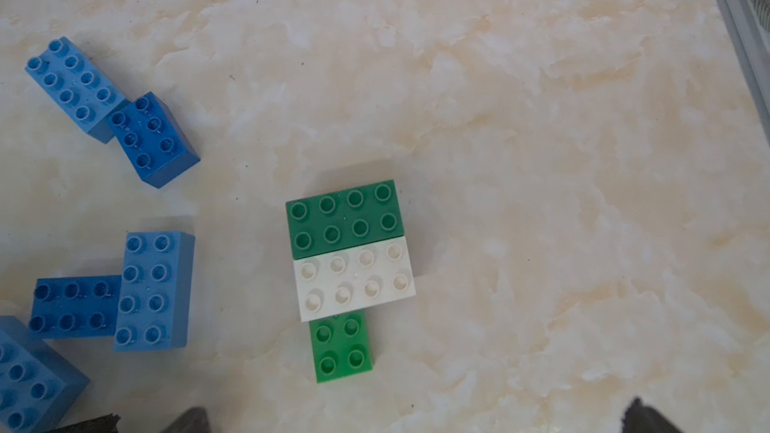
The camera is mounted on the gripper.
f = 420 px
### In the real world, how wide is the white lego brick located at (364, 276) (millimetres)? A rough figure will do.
32 millimetres

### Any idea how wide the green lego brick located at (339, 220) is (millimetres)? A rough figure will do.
31 millimetres

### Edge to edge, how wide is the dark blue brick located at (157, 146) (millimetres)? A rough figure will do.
36 millimetres

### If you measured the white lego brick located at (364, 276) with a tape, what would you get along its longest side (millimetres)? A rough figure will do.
64 millimetres

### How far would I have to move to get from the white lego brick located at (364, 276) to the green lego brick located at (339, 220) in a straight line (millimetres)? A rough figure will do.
34 millimetres

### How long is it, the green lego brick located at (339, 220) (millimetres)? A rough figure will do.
64 millimetres

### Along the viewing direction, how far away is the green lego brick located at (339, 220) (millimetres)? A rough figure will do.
247 millimetres

